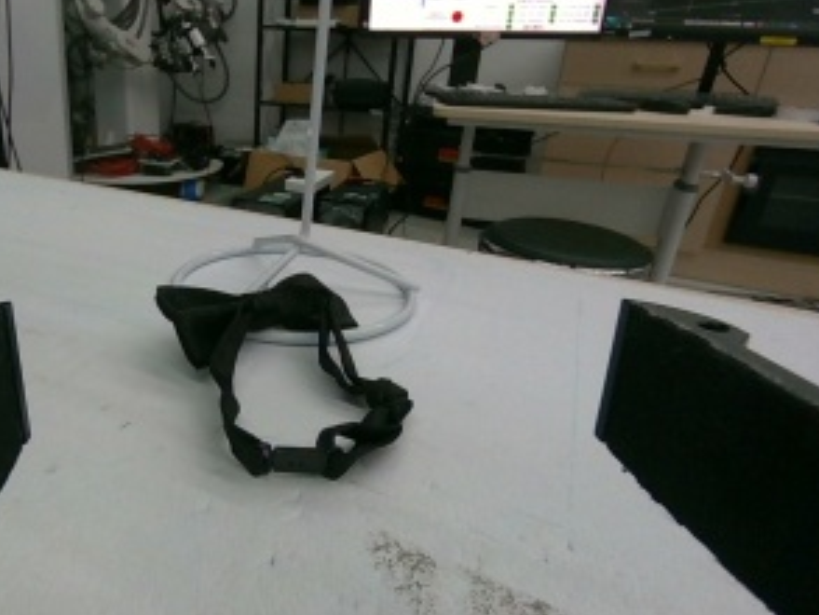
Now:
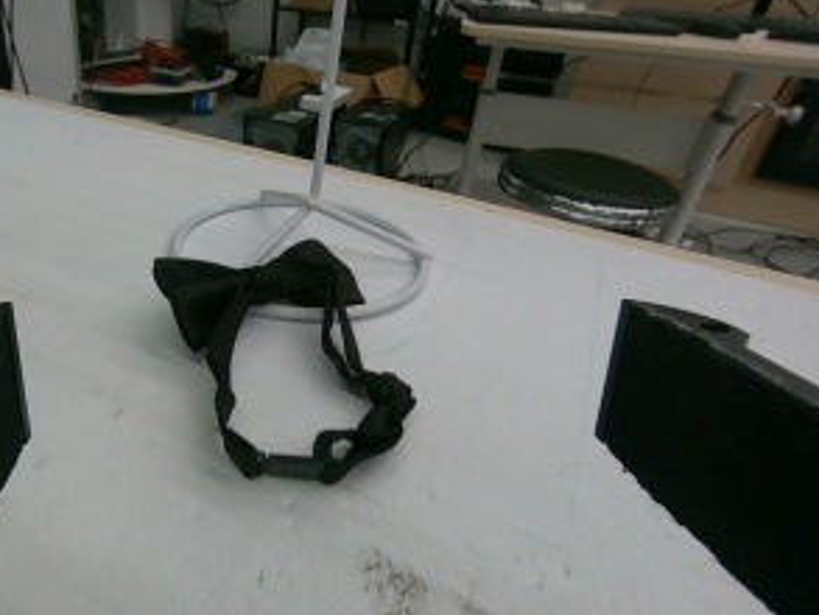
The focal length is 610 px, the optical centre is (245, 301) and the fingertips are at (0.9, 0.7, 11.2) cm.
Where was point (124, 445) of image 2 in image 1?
[132, 452]
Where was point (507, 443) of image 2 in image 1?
[503, 440]
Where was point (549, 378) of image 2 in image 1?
[540, 386]
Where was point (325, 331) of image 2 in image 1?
[322, 348]
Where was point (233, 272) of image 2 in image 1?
[232, 298]
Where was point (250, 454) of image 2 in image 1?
[256, 448]
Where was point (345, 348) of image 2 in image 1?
[341, 360]
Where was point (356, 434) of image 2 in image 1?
[358, 428]
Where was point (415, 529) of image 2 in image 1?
[420, 514]
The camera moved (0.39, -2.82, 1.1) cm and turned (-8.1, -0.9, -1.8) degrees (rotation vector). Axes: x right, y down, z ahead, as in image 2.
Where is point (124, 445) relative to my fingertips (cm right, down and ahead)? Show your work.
In image 1: (132, 452)
Lens distortion: small
Corrected for the turn = (132, 452) rotated by (8.1, 0.9, 1.8) degrees = (141, 359)
Shift in y = 359 - 445 = -86 px
Pixels from centre = 359 - 301 = 58 px
Depth = (focal length · move down - pixels from centre · move ahead) / shift = (610 · (-2.82) - 58 · 1.1) / (-86) = (-1720.2 - 63.8) / (-86) = -1784 / (-86) = 20.7 cm
Right of the camera = (x - centre x) · depth / focal length = (124 - 245) · 20.7 / 610 = -4.1 cm
Down from the camera = (y - centre y) · depth / focal length = (445 - 301) · 20.7 / 610 = 4.9 cm
From the fingertips = (right, down, depth) - fingertips = (-4.1, 4.9, 20.7) - (0.9, 0.7, 11.2) = (-5.0, 4.2, 9.5) cm
If I closed now, would that point be between the fingertips? no
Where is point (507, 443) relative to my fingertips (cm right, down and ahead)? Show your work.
In image 1: (503, 440)
Lens distortion: small
Corrected for the turn = (503, 440) rotated by (8.1, 0.9, 1.8) degrees = (505, 360)
Shift in y = 360 - 443 = -83 px
Pixels from centre = 360 - 301 = 59 px
Depth = (focal length · move down - pixels from centre · move ahead) / shift = (610 · (-2.82) - 59 · 1.1) / (-83) = (-1720.2 - 64.9) / (-83) = -1785.1 / (-83) = 21.5 cm
Right of the camera = (x - centre x) · depth / focal length = (507 - 245) · 21.5 / 610 = 9.2 cm
Down from the camera = (y - centre y) · depth / focal length = (443 - 301) · 21.5 / 610 = 5.0 cm
From the fingertips = (right, down, depth) - fingertips = (9.2, 5.0, 21.5) - (0.9, 0.7, 11.2) = (8.3, 4.3, 10.3) cm
If I closed now, would that point be between the fingertips? no
